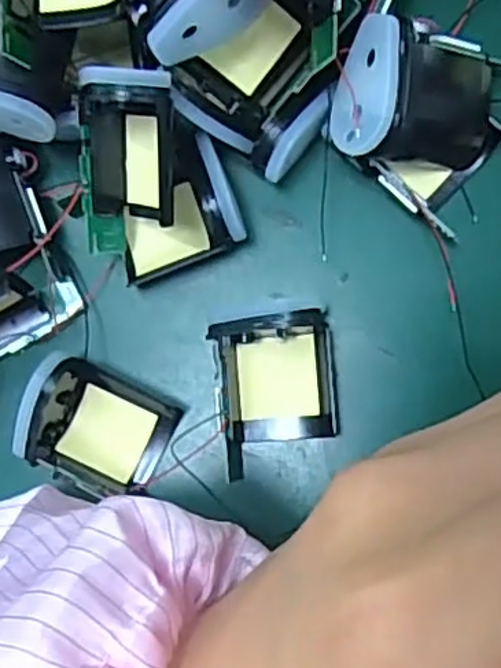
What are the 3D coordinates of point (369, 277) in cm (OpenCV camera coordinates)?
(3.8, -1.8, 25.8)

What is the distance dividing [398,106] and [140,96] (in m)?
0.07

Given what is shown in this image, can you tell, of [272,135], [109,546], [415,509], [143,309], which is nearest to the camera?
[415,509]

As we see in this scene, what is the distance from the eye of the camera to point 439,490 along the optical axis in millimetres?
121

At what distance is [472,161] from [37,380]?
0.15 metres

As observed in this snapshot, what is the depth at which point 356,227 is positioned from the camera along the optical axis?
25.7 centimetres

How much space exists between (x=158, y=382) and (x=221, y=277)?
0.04 m

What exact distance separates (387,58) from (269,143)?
4.1 cm

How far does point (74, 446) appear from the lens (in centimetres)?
25.1

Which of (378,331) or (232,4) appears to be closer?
(232,4)

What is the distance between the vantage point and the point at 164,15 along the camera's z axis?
21.4 centimetres

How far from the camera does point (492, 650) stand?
0.10 meters

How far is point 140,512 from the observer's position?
16.7 centimetres

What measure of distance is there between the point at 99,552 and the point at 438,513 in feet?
0.24

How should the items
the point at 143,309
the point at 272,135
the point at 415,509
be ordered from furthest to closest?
the point at 143,309 → the point at 272,135 → the point at 415,509

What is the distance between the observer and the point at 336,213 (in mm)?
256

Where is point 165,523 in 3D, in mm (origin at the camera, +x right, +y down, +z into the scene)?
(-18, 40, 168)

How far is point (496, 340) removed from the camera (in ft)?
0.85

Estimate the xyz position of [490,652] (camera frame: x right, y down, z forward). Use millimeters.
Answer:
(32, 43, 104)

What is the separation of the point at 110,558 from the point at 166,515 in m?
0.02

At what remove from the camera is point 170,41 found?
219 millimetres

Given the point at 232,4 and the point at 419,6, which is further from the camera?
the point at 419,6

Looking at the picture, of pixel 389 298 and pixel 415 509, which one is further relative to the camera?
pixel 389 298
